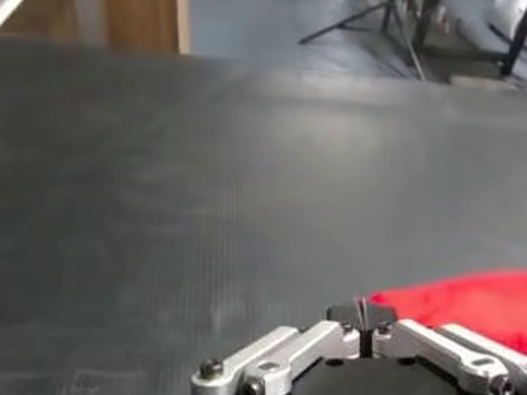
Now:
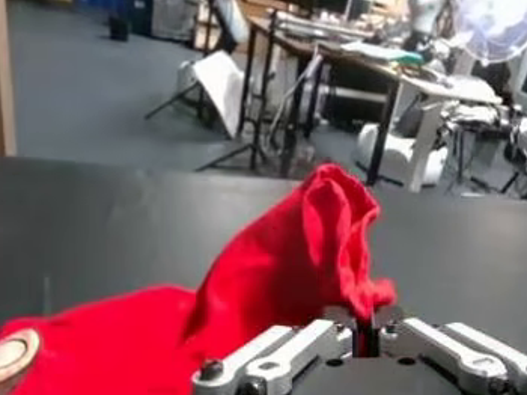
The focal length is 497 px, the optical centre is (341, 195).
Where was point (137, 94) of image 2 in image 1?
out of view
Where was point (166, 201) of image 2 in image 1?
[490, 145]
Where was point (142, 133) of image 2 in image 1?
out of view
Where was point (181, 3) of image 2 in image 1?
out of view
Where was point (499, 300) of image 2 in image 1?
out of view
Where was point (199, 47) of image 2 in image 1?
out of view
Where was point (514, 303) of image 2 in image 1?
out of view
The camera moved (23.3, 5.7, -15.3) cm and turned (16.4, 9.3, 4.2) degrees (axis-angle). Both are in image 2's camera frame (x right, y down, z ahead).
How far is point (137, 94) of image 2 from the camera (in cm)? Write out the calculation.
In image 1: out of view, so can't triangulate
Estimated depth ≈ 360.0 cm
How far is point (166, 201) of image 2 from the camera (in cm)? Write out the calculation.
In image 1: (490, 145)
Lens distortion: small
Without the rotation = (490, 145) rotated by (-16.4, -9.3, -4.2) degrees = (407, 280)
Parallax in x = 407 − 166 = 241 px
Pixels from centre = 407 − 341 = 66 px
Depth = (focal length × move right − pixels from centre × move ahead) / parallax = (497 × 23.3 − 66 × (-15.3)) / 241 = (11580.1 − (-1009.8)) / 241 = 12589.9 / 241 = 52.2 cm
